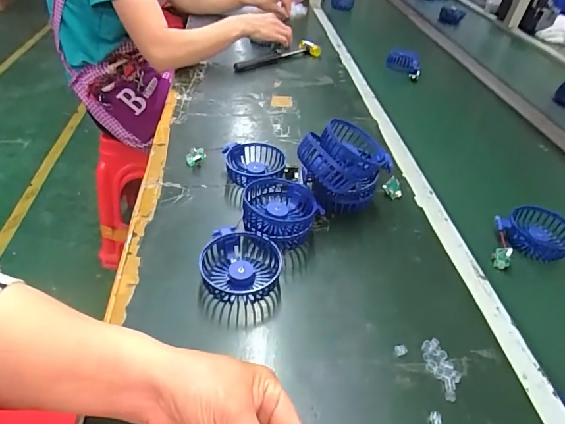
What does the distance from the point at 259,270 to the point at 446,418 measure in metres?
0.236

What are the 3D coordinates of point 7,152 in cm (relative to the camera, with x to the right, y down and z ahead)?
(-111.1, -24.1, 161.9)

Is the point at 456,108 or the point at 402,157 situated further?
the point at 456,108

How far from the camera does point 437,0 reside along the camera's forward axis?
68.48 inches

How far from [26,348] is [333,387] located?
25.7 cm

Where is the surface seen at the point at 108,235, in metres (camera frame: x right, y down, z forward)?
(-0.537, 0.072, 1.234)

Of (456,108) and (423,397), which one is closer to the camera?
(423,397)

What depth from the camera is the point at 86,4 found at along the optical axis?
2.606ft

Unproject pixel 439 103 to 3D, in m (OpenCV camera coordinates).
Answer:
(0.398, -0.276, 1.016)

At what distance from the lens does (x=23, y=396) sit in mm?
295

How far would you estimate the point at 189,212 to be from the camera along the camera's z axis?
1.797 feet

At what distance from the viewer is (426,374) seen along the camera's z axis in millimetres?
382

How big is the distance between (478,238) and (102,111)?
100.5 centimetres

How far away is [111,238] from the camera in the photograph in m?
1.241

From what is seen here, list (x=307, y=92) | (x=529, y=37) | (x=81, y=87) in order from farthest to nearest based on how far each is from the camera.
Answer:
1. (x=529, y=37)
2. (x=81, y=87)
3. (x=307, y=92)

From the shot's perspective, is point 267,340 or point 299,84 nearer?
point 267,340

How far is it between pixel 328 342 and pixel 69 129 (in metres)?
1.832

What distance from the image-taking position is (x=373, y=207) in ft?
1.899

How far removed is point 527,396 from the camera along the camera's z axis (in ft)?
1.224

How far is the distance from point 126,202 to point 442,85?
3.644ft

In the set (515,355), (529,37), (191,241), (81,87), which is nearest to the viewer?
(515,355)

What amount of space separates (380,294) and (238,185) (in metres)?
0.254

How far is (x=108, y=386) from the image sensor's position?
0.286 meters
